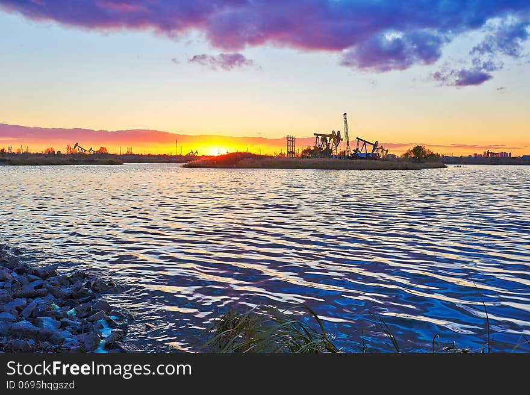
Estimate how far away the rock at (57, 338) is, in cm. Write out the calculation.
Opposite edges: (48, 338), (64, 338)
True size ≈ 31.7 cm
Size in the image = 64 - 48 = 16 px
Focal length ≈ 390 px
Distance = focal length × true size / size in the image = 390 × 31.7 / 16 = 772.7 cm
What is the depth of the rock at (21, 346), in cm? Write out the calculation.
Opposite edges: (11, 345), (31, 346)
True size ≈ 36.9 cm
Size in the image = √((31 - 11)² + (346 - 345)²) = 20 px
Distance = focal length × true size / size in the image = 390 × 36.9 / 20 = 719.5 cm
